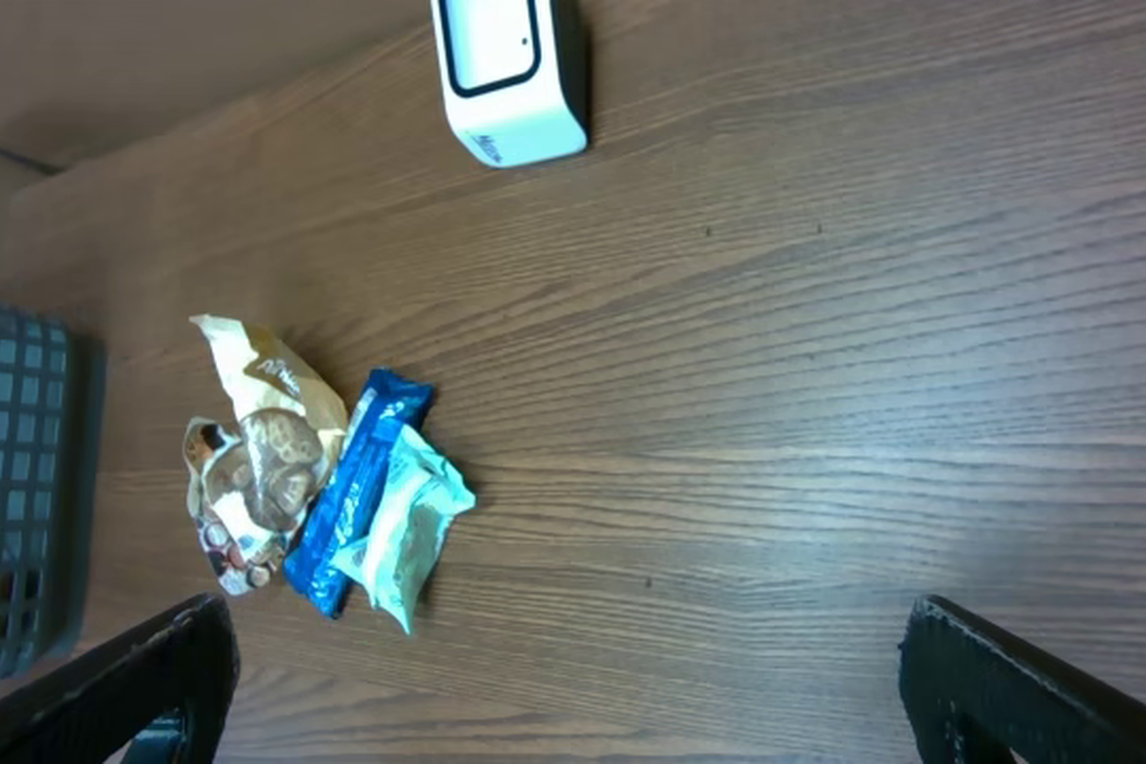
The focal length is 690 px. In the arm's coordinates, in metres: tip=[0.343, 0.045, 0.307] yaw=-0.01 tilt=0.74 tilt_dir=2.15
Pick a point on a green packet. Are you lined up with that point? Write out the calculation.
Green packet: at (389, 561)
Spot straight below the gripper: (830, 533)
Gap right in the image ≈ -0.270 m
Gap up in the image ≈ -0.025 m
Image right, in the arm's axes = (cos(yaw), sin(yaw)) = (cos(-0.01), sin(-0.01)) = (1.000, -0.010)
Image up, in the arm's axes = (-sin(yaw), cos(yaw)) = (0.010, 1.000)
Move = gap right × image right + gap up × image up = -0.270 × (1.000, -0.010) + (-0.025) × (0.010, 1.000) = (-0.270, -0.022) m
Target = tip + move = (0.343, 0.045) + (-0.270, -0.022) = (0.073, 0.023) m
Distance to move = √((-0.270)² + (-0.022)²) = 0.271 m
Lined up (within 0.02 m)? 0.271 ≥ 0.02, so no
